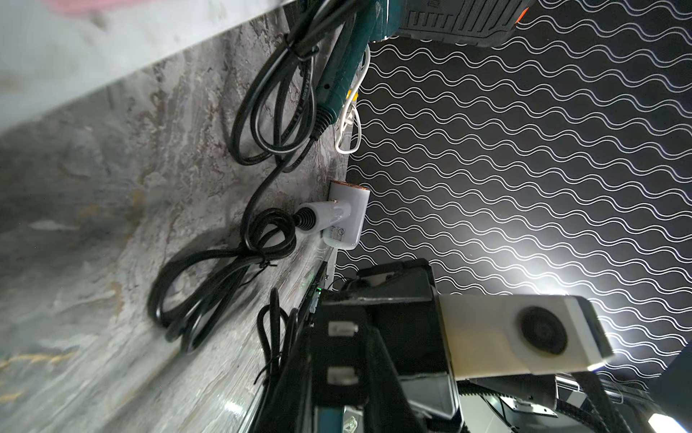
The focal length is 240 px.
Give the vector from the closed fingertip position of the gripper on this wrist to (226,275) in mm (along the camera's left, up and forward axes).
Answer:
(65, 13, 41)

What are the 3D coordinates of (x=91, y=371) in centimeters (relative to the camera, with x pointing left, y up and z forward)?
(9.0, -5.6, 8.7)

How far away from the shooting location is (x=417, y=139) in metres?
0.636

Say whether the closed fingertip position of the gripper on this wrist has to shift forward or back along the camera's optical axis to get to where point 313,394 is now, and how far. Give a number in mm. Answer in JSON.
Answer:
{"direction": "back", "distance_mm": 29}

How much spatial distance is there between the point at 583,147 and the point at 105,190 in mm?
810

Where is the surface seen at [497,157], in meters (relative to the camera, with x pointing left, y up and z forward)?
(-0.392, 0.109, 0.604)

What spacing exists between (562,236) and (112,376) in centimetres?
83.7

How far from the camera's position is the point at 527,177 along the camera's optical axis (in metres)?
0.600

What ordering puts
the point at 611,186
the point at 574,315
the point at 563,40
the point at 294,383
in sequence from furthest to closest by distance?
the point at 611,186 > the point at 563,40 > the point at 574,315 > the point at 294,383

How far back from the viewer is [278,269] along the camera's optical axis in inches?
10.34

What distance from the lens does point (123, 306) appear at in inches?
3.71

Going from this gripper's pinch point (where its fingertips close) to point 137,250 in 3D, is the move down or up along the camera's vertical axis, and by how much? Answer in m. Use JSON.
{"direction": "up", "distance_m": 0.033}

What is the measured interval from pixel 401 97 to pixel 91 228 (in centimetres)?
64.6

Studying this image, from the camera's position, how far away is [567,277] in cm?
63.8

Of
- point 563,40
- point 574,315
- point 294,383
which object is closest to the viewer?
point 294,383

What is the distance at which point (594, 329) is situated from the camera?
13.8 centimetres

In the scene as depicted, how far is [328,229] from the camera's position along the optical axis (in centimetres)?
45.3

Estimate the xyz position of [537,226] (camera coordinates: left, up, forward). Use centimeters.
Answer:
(-50.7, -5.3, 62.3)

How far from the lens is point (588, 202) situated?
58.5cm

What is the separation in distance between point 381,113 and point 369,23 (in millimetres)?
358

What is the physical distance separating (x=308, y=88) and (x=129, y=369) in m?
0.149

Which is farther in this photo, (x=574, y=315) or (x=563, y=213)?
(x=563, y=213)

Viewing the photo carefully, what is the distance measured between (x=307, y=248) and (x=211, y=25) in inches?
12.78

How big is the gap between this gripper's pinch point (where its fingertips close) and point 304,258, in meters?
0.280

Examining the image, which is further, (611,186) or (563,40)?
(611,186)

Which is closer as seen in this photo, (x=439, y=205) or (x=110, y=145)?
(x=110, y=145)

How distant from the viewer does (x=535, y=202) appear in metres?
0.610
